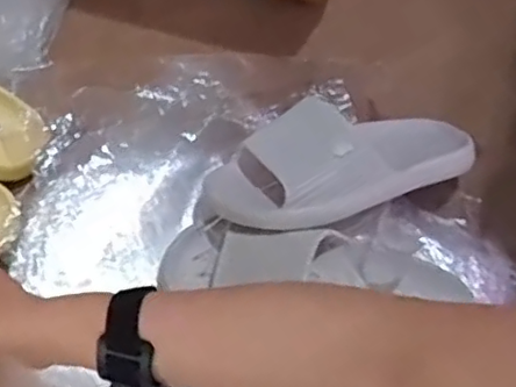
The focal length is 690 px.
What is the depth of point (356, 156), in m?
0.599
